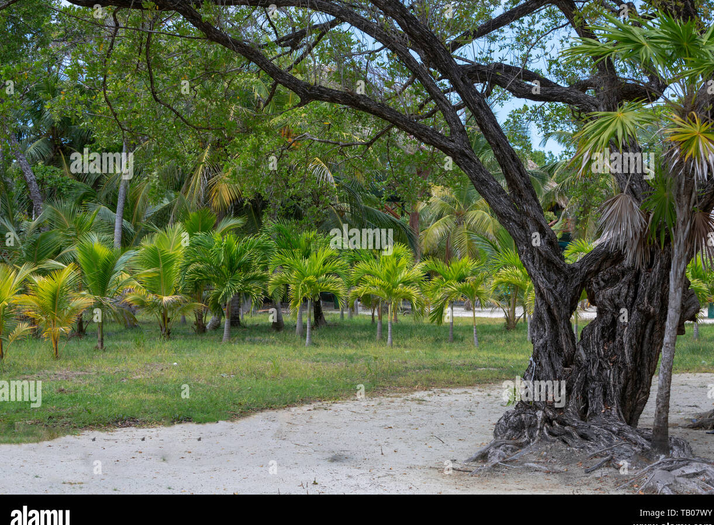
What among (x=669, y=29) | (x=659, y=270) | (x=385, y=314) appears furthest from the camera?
(x=385, y=314)

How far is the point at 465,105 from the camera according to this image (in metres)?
8.57

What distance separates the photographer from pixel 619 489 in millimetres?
5847

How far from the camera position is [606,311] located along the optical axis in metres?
7.55

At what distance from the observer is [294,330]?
2056 cm

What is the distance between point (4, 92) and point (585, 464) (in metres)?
7.48

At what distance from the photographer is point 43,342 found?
626 inches

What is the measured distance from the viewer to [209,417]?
8.58 meters

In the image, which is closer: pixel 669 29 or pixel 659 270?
pixel 669 29

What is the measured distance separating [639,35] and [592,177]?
5028 mm

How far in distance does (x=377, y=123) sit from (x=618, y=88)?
11.7ft

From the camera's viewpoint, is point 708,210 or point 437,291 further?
point 437,291

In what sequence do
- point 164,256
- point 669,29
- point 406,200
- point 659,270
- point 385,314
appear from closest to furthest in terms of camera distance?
point 669,29 < point 659,270 < point 406,200 < point 164,256 < point 385,314

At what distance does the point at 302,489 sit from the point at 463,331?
1605 cm

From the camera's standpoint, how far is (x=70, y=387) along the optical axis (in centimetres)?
1013

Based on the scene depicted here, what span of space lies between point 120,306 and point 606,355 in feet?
51.1

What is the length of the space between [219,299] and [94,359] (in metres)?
4.21

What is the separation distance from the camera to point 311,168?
47.1ft

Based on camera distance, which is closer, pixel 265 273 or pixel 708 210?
pixel 708 210

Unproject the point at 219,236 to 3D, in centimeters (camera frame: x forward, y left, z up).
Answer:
(1723, 370, 70)

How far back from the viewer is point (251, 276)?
17.0m

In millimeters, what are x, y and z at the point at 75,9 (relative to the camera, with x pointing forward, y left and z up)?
(7753, 3396, 3060)

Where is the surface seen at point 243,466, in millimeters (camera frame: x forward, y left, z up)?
(6473, 1151, -2075)
